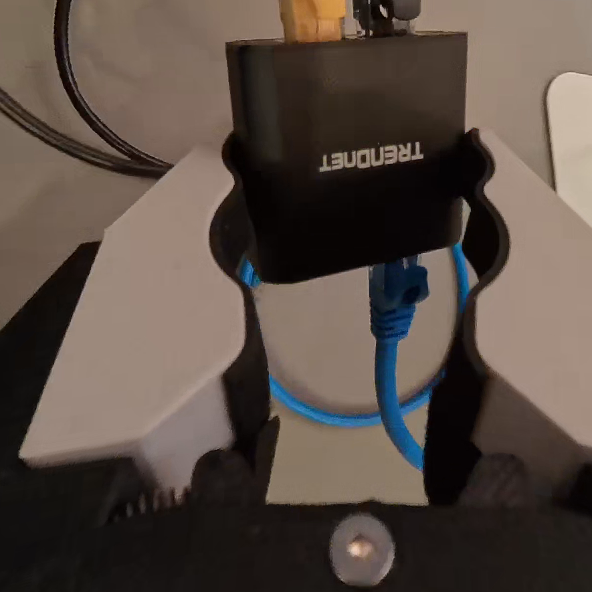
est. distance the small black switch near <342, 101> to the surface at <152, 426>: 7 centimetres
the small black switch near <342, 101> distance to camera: 10 centimetres
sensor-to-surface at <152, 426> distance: 7 centimetres
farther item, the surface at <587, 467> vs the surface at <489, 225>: The surface at <489, 225>
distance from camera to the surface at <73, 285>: 9 centimetres
